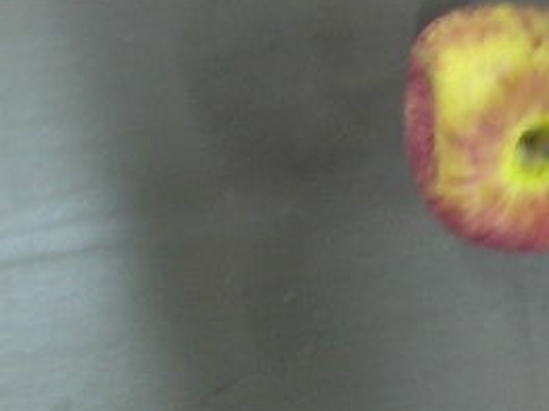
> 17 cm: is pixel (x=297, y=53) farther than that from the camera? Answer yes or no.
Yes.
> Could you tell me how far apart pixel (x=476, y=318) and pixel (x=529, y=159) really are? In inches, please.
3.6 in.
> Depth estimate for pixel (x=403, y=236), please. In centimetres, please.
31.0 cm.
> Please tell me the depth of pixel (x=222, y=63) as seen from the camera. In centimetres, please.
29.4 cm.
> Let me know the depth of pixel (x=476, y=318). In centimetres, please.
31.9 cm.
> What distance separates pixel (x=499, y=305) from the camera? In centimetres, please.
31.7 cm.
